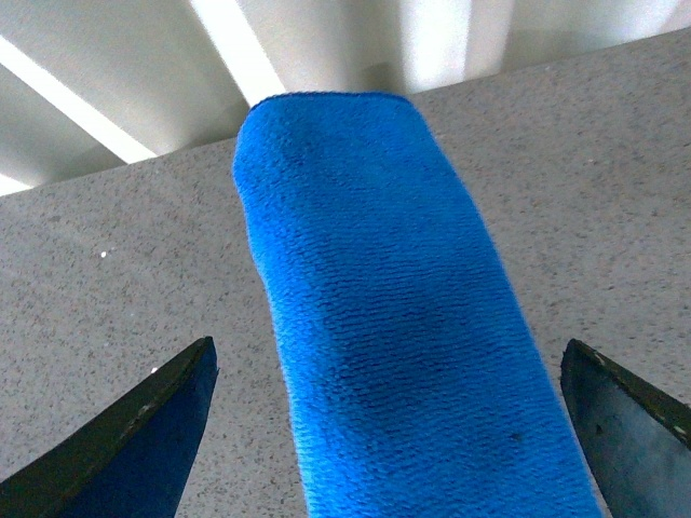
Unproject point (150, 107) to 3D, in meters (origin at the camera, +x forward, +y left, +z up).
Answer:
(0.360, 0.164, 0.133)

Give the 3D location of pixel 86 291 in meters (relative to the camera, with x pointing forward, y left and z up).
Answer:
(0.365, 0.221, -0.022)

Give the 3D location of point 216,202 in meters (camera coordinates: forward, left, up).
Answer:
(0.372, 0.111, 0.055)

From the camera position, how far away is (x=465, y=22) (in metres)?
0.309

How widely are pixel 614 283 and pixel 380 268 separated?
0.209m

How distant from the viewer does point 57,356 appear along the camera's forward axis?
34.7 cm

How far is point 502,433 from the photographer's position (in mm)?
133

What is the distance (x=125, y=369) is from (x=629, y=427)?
13.31 inches

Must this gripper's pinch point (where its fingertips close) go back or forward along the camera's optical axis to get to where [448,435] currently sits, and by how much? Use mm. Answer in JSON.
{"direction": "forward", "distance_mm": 28}

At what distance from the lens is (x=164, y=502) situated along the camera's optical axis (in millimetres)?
80

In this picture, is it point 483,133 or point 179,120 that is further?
point 179,120

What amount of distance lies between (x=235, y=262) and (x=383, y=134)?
19.5 centimetres

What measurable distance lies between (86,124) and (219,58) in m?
0.124

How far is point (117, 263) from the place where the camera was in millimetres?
370

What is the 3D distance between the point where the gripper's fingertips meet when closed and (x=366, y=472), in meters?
0.043

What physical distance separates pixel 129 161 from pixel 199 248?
0.133 metres

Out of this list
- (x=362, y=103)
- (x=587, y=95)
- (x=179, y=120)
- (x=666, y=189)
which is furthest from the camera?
(x=179, y=120)

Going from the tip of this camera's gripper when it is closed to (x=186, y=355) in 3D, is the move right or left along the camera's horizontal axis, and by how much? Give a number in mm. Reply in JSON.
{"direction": "left", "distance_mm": 42}

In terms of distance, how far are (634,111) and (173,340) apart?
394 millimetres

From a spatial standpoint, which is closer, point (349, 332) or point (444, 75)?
point (349, 332)

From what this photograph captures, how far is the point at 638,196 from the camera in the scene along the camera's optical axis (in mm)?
299

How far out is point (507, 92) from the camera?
13.99 inches

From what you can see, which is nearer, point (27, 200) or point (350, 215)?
point (350, 215)

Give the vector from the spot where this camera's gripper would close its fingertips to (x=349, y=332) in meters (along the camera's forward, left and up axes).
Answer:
(0.037, 0.008, 0.000)

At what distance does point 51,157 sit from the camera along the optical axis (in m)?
0.417

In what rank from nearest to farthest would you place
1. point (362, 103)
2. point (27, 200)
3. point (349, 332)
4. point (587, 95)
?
point (349, 332) → point (362, 103) → point (587, 95) → point (27, 200)

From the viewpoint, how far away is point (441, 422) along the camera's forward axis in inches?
5.15
